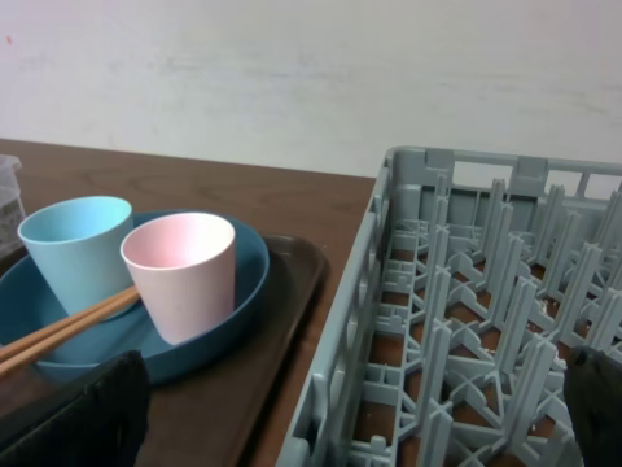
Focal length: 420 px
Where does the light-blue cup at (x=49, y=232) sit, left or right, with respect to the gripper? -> Left.
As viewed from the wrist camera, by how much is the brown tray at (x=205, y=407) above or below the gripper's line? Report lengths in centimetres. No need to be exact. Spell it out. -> Fifteen centimetres down.
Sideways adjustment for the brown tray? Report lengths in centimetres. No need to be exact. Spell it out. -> Ten centimetres to the left.
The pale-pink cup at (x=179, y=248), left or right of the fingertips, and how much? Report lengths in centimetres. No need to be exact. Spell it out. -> Thirteen centimetres to the left.
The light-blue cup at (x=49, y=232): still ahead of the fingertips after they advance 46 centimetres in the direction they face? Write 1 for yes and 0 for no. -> 0
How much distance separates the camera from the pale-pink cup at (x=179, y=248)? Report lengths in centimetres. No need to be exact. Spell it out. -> Thirty-two centimetres.
